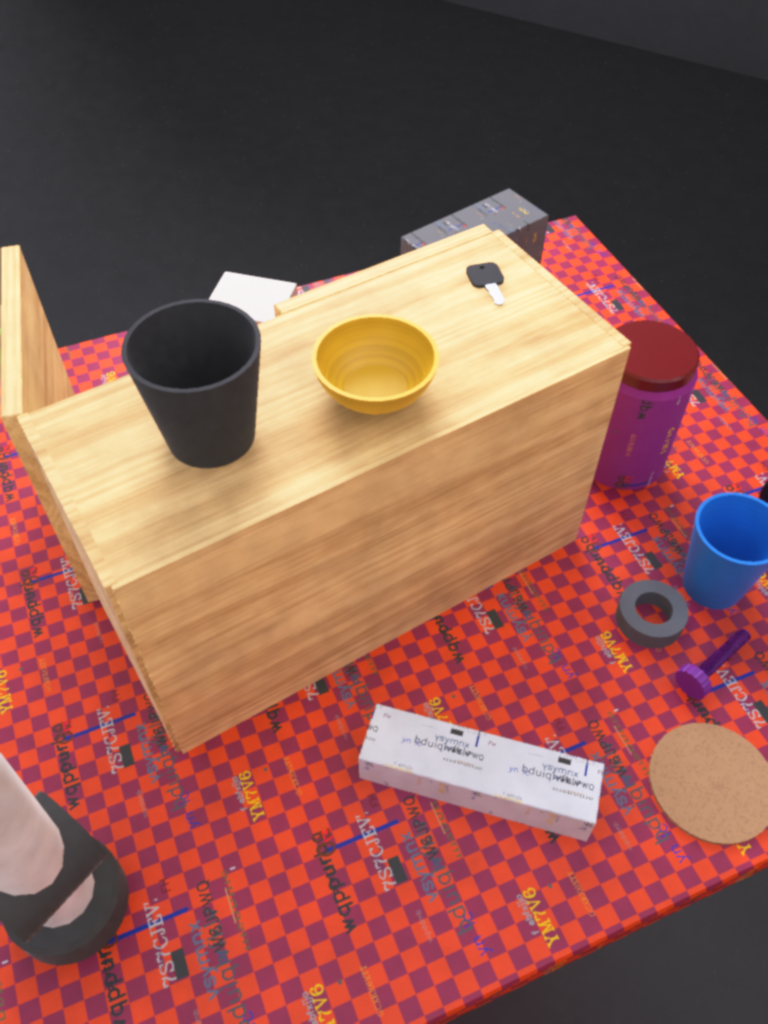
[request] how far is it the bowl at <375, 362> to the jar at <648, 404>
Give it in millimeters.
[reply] 273
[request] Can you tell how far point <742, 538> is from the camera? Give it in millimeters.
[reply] 788
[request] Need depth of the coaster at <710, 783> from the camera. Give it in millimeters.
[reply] 692
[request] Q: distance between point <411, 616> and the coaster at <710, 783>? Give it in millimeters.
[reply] 266
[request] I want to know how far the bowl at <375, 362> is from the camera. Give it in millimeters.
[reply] 637
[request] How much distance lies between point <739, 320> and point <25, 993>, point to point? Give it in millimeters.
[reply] 2331
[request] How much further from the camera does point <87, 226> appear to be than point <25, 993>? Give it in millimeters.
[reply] 2077
